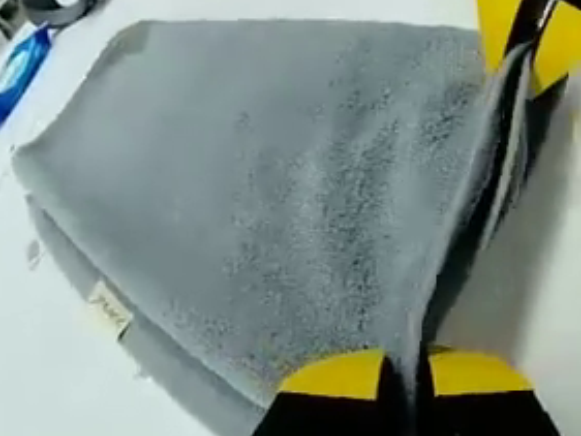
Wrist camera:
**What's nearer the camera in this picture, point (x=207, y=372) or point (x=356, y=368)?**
Point (x=356, y=368)

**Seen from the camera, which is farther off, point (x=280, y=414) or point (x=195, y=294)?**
Point (x=195, y=294)

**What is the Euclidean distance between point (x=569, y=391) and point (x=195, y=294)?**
5.6 inches

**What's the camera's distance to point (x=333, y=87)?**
8.0 inches

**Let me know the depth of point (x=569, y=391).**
4.2 inches

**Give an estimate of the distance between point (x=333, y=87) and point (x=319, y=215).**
2.8 inches

